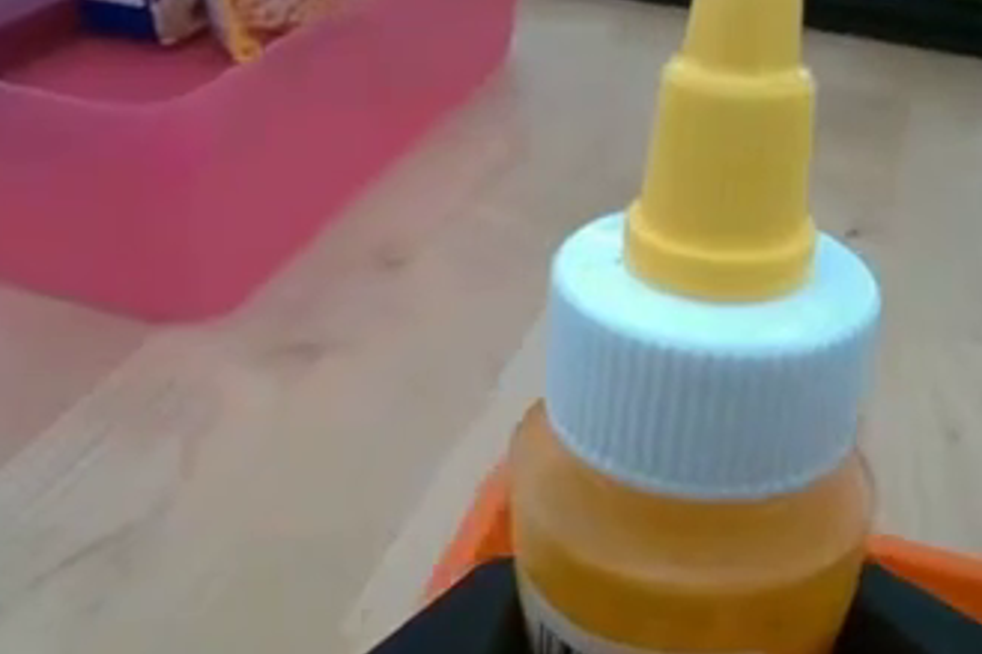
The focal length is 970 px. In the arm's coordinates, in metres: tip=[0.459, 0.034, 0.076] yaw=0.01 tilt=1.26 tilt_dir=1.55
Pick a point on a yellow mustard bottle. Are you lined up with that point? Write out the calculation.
Yellow mustard bottle: pixel (693, 488)
Going straight down, the gripper lands at: (667, 587)
Error right in the picture ≈ -0.003 m
Error up in the picture ≈ -0.019 m (as if seen from straight overhead; perspective puts the point's pixel above the landing spot)
Picture right, in the arm's axes = (cos(yaw), sin(yaw)) = (cos(0.01), sin(0.01)) = (1.000, 0.010)
Picture up, in the arm's axes = (-sin(yaw), cos(yaw)) = (-0.010, 1.000)
Move = error right × picture right + error up × picture up = -0.003 × (1.000, 0.010) + (-0.019) × (-0.010, 1.000) = (-0.003, -0.019) m
Goal = tip + move = (0.459, 0.034) + (-0.003, -0.019) = (0.456, 0.015) m
Length of the move = √((-0.003)² + (-0.019)²) = 0.019 m
Lined up (within 0.02 m)? 0.019 < 0.02, so yes
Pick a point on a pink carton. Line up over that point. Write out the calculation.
Pink carton: pixel (108, 171)
Going straight down, the gripper lands at: (667, 587)
Error right in the picture ≈ -0.123 m
Error up in the picture ≈ 0.146 m
Picture right, in the arm's axes = (cos(yaw), sin(yaw)) = (cos(0.01), sin(0.01)) = (1.000, 0.010)
Picture up, in the arm's axes = (-sin(yaw), cos(yaw)) = (-0.010, 1.000)
Move = error right × picture right + error up × picture up = -0.123 × (1.000, 0.010) + 0.146 × (-0.010, 1.000) = (-0.124, 0.145) m
Goal = tip + move = (0.459, 0.034) + (-0.124, 0.145) = (0.335, 0.179) m
Length of the move = √((-0.124)² + 0.145²) = 0.191 m
Lined up before moving (within 0.02 m)? 0.191 ≥ 0.02, so no
